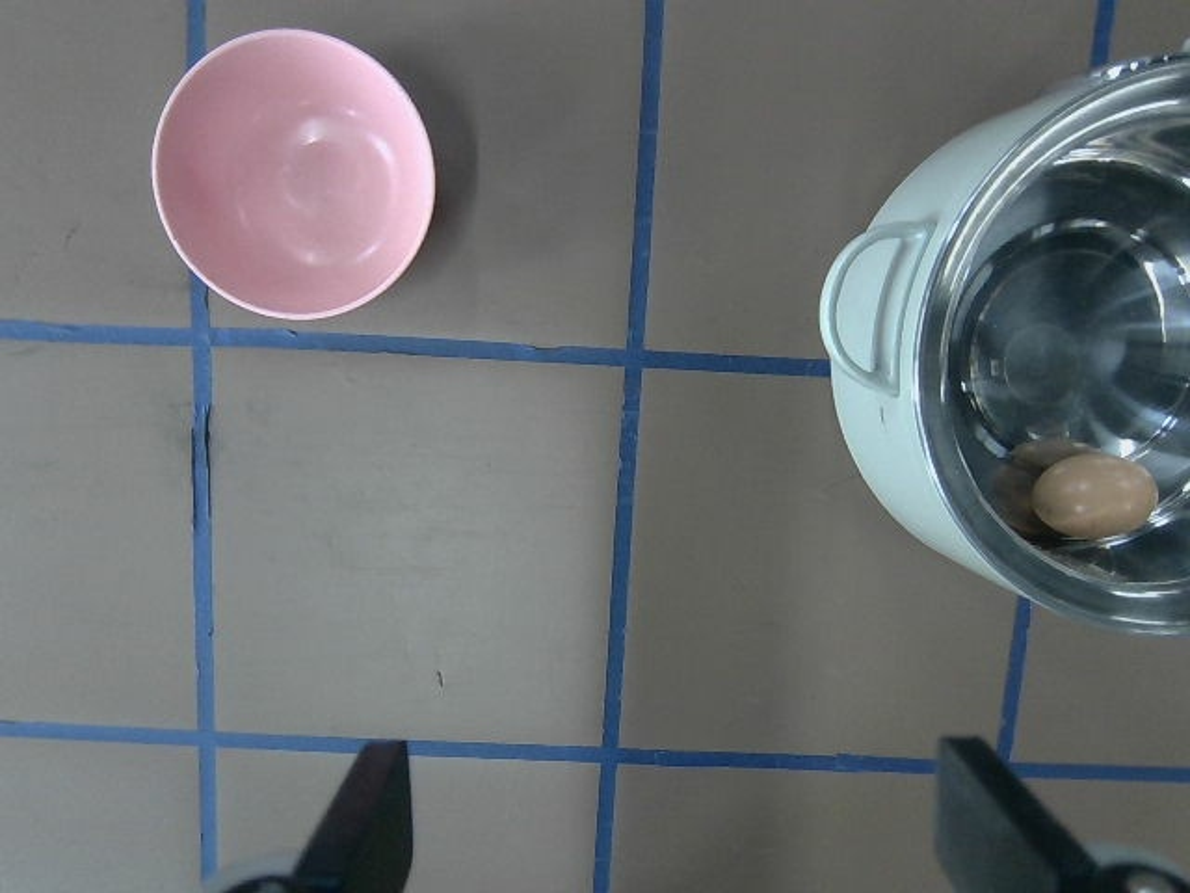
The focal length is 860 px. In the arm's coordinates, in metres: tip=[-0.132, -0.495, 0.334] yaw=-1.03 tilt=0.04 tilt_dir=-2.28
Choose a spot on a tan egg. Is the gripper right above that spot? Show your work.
Tan egg: pixel (1092, 493)
Spot straight below the gripper: (615, 467)
Error right in the picture: about 0.235 m
Error up in the picture: about -0.003 m
Picture right, in the arm's axes = (cos(yaw), sin(yaw)) = (cos(-1.03), sin(-1.03)) = (0.515, -0.857)
Picture up, in the arm's axes = (-sin(yaw), cos(yaw)) = (0.857, 0.515)
Move = error right * picture right + error up * picture up = 0.235 * (0.515, -0.857) + (-0.003) * (0.857, 0.515) = (0.118, -0.203) m
New position = tip + move = (-0.132, -0.495) + (0.118, -0.203) = (-0.014, -0.698) m
Distance to move = sqrt(0.118^2 + (-0.203)^2) = 0.235 m
Lined up (within 0.02 m)? 0.235 >= 0.02, so no
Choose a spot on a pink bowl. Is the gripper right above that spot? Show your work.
Pink bowl: pixel (290, 147)
Spot straight below the gripper: (615, 467)
Error right in the picture: about -0.170 m
Error up in the picture: about 0.175 m
Picture right, in the arm's axes = (cos(yaw), sin(yaw)) = (cos(-1.03), sin(-1.03)) = (0.515, -0.857)
Picture up, in the arm's axes = (-sin(yaw), cos(yaw)) = (0.857, 0.515)
Move = error right * picture right + error up * picture up = -0.170 * (0.515, -0.857) + 0.175 * (0.857, 0.515) = (0.062, 0.236) m
New position = tip + move = (-0.132, -0.495) + (0.062, 0.236) = (-0.070, -0.259) m
Distance to move = sqrt(0.062^2 + 0.236^2) = 0.244 m
Lined up (within 0.02 m)? 0.244 >= 0.02, so no
